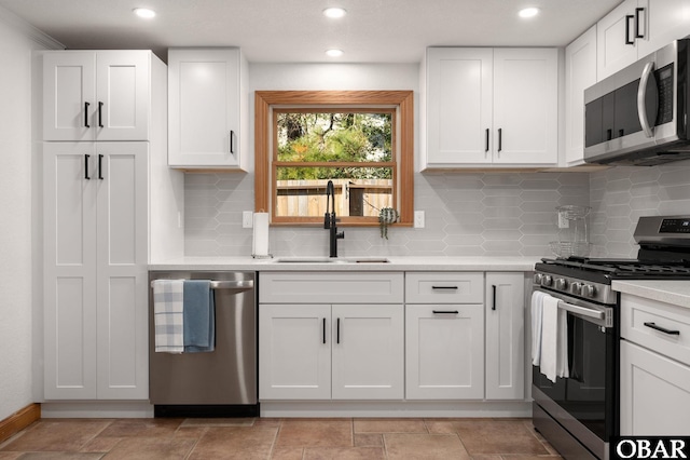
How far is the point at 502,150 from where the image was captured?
3.34m

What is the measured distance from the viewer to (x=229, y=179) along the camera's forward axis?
3721 mm

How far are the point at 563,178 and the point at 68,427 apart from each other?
353cm

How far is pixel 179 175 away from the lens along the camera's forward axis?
3615 mm

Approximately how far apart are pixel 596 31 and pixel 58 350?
11.8ft

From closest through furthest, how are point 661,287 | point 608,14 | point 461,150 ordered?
point 661,287 → point 608,14 → point 461,150

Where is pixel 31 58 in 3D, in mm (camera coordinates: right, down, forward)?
(-1830, -999, 3064)

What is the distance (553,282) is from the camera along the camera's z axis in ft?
8.72

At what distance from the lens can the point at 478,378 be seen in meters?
3.10

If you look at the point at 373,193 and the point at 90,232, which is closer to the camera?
the point at 90,232

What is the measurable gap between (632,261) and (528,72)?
1.36 metres

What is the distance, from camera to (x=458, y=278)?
3100 mm

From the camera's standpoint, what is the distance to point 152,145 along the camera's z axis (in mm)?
3129

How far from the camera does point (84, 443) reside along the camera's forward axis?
2785mm

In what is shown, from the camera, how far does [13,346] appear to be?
2912 millimetres

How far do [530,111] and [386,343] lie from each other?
1.72 meters

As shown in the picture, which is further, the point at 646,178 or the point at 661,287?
the point at 646,178

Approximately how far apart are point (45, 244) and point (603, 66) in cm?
332

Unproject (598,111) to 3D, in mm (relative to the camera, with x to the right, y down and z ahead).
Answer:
(1347, -626, 2781)

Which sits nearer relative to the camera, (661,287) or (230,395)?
(661,287)

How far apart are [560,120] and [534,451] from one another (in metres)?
1.98

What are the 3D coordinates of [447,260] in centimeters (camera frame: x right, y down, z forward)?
(65, 20, 333)

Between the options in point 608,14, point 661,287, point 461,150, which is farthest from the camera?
point 461,150
